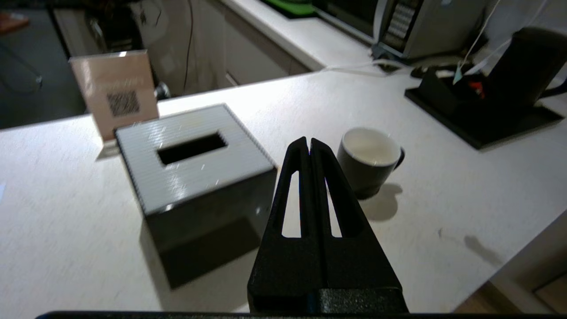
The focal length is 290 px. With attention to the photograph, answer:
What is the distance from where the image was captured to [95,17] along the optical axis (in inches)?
44.37

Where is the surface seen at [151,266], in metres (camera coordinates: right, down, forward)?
(-0.166, 0.133, 0.364)

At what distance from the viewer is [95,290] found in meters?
0.334

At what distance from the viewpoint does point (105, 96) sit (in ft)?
1.510

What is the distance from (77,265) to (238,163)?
245 millimetres

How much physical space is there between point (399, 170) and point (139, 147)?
0.448 metres

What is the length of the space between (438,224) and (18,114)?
1704mm

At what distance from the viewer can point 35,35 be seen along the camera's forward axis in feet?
3.764

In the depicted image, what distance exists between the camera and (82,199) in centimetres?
42.4

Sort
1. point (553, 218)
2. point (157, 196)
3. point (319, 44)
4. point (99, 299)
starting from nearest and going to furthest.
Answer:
point (157, 196) < point (99, 299) < point (553, 218) < point (319, 44)

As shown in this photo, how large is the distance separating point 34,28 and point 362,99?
1.281 m

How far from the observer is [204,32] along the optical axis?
1.551m

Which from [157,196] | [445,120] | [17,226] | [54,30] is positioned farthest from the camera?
[54,30]

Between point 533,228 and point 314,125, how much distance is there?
1.410ft

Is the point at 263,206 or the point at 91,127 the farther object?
the point at 91,127

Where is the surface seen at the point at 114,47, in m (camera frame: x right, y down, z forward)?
(-0.691, -0.460, 1.178)

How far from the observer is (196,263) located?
333mm

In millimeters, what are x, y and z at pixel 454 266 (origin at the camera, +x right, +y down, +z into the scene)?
(247, 154, 416)

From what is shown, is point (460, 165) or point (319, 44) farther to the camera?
point (319, 44)

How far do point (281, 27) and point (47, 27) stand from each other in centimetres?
94.0

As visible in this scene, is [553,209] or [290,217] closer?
[290,217]

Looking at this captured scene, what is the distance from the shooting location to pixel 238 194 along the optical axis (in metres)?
0.304

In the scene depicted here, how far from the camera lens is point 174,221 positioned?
10.60 inches
